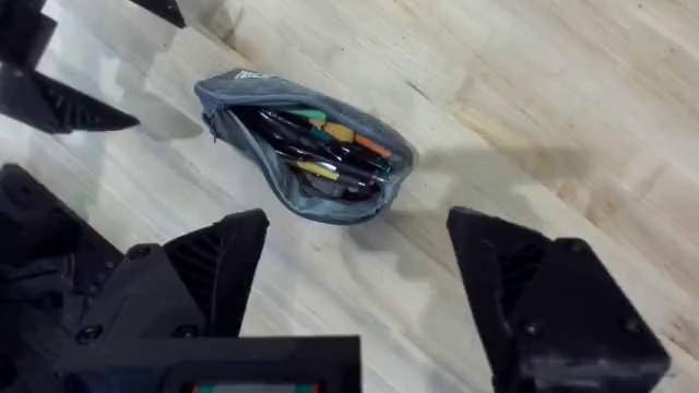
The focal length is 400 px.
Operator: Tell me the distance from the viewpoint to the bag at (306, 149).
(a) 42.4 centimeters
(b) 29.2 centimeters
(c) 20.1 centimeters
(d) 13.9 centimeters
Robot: (a)
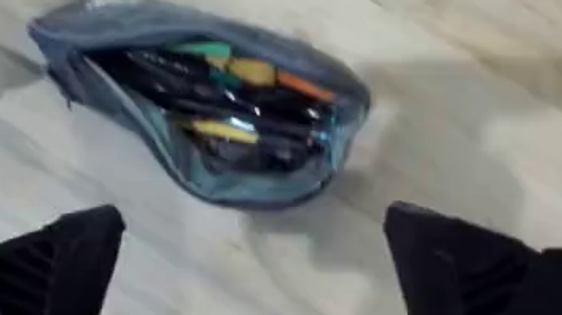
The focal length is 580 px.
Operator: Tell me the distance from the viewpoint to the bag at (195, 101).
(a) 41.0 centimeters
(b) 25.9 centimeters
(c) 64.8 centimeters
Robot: (a)
